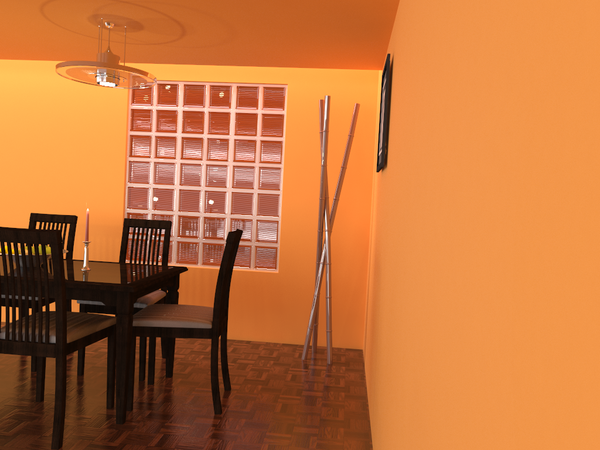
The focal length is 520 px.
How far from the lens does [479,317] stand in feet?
1.84

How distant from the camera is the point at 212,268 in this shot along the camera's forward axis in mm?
3499

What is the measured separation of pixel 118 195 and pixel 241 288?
3.45ft

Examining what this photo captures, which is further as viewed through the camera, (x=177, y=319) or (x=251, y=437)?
(x=177, y=319)

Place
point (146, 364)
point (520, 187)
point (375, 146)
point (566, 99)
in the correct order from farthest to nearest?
1. point (375, 146)
2. point (146, 364)
3. point (520, 187)
4. point (566, 99)

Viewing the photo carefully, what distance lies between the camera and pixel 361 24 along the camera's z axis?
87.3 inches

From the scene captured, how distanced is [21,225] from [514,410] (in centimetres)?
382

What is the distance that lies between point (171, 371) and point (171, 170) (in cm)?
140

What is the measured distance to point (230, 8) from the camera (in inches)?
82.9

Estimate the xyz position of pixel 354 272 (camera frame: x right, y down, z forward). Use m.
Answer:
(0.36, 0.31, 3.41)

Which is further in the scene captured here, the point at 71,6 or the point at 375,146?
the point at 375,146

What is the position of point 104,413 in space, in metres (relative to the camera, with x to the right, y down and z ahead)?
(-0.84, 0.81, 2.22)

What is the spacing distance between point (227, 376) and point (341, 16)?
1.74 metres

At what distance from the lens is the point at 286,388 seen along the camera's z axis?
2638mm

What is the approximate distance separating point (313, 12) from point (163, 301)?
5.76 ft

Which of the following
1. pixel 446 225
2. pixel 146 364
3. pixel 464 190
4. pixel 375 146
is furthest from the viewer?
pixel 375 146

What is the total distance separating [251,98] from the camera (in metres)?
3.45

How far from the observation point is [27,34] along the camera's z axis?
261cm

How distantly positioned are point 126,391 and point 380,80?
7.08 ft

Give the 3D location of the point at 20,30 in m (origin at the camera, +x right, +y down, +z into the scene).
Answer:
(-1.37, -0.95, 2.55)

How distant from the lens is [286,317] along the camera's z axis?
11.4ft

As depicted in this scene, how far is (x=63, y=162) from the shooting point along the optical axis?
3.57 meters

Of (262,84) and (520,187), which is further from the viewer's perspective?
(262,84)
